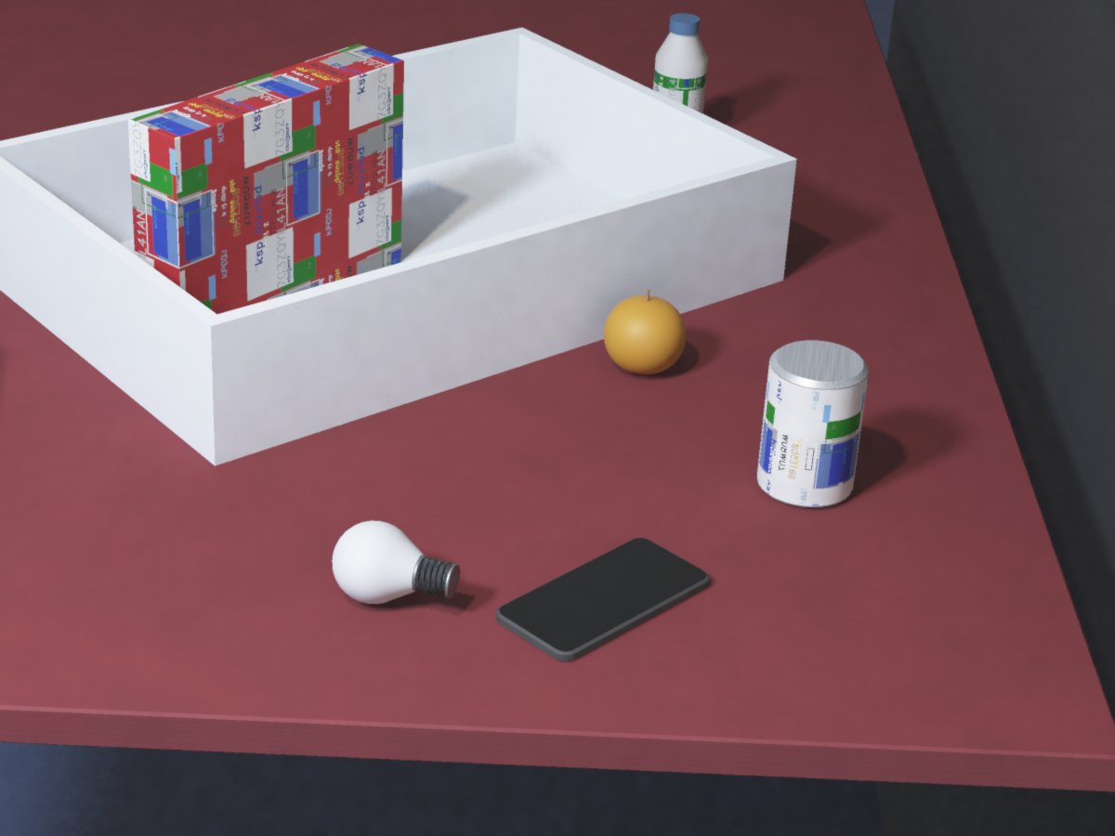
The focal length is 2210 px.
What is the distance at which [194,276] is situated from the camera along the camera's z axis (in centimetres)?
181.3

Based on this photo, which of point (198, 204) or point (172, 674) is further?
point (198, 204)

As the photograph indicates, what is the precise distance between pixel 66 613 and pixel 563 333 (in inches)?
21.19

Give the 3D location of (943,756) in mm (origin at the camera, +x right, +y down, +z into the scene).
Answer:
(250, 219, 1431)

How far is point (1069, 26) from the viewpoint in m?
2.017

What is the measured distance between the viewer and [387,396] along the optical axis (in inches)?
69.93

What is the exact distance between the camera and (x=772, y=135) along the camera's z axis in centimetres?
233.8

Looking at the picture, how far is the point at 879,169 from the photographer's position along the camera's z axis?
2.271m

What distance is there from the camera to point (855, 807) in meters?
2.830

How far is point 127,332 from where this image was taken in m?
1.750

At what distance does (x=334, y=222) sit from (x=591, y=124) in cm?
35.4

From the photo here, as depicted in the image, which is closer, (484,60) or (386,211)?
(386,211)

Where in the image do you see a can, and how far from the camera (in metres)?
[812, 424], 1.640 metres

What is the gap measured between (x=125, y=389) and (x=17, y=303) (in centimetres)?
19.1

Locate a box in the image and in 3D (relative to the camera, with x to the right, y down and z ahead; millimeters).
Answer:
[273,180], at (-237, -198, 1845)

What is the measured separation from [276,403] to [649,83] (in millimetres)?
891

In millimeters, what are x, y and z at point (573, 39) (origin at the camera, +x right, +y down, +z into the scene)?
(19, -439, 2566)

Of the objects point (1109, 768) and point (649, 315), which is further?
point (649, 315)

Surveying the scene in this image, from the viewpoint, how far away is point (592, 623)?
1518mm
